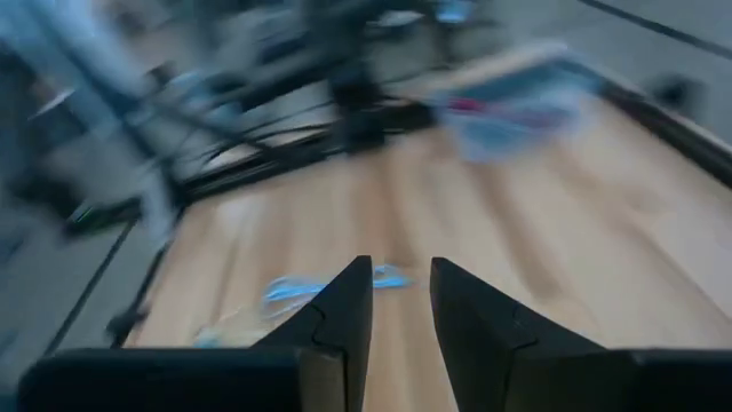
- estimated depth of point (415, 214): 48.4 cm.
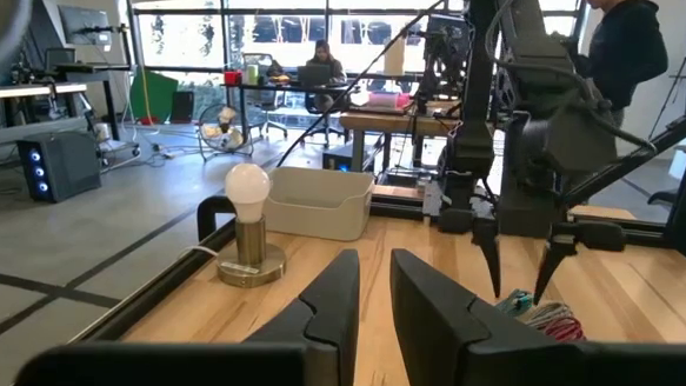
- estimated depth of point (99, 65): 377.0 cm.
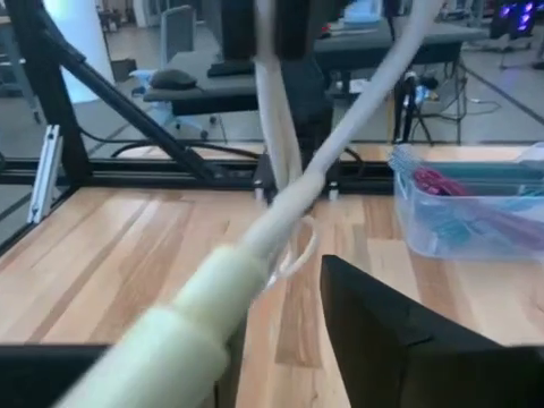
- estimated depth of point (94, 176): 59.4 cm.
